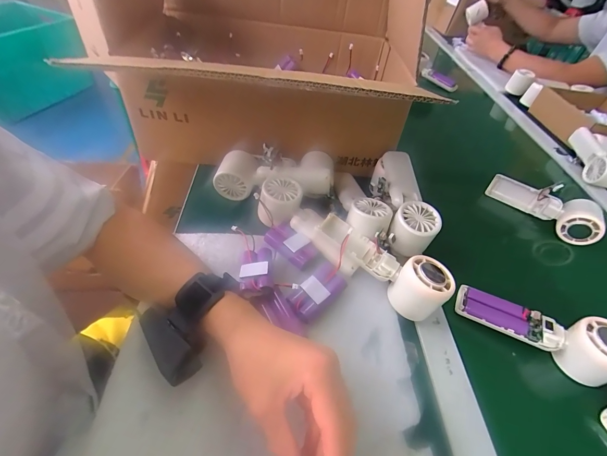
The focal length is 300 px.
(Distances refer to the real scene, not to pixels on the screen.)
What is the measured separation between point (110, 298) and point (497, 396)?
0.676m

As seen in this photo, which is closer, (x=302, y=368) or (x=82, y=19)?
(x=302, y=368)

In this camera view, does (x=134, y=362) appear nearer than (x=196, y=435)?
No

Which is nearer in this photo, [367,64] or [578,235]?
[578,235]

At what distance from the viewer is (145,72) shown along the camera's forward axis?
381 millimetres

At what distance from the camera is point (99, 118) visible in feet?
6.790

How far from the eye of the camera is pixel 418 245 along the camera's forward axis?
374 millimetres

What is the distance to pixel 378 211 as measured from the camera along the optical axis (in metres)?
0.384

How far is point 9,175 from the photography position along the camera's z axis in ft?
0.758

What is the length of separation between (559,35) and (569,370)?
1.492 metres

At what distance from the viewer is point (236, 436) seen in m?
0.253

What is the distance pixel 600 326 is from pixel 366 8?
58.3cm

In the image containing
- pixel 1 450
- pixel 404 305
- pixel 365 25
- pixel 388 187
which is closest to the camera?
pixel 1 450

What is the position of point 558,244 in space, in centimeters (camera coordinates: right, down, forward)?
(41.8, 2.7, 49.2)

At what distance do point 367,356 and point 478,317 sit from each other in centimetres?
14.9

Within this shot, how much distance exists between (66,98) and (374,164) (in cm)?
241.7

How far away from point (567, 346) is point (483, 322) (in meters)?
0.082

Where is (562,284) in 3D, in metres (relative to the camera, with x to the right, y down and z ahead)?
(0.550, 0.120, 0.638)

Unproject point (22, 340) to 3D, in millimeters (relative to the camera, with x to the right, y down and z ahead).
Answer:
(-206, 82, 223)

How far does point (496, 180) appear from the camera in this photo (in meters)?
0.522

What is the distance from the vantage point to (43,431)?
0.236 meters

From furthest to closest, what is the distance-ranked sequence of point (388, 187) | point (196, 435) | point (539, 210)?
point (539, 210) > point (388, 187) > point (196, 435)

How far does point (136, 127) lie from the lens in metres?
0.442
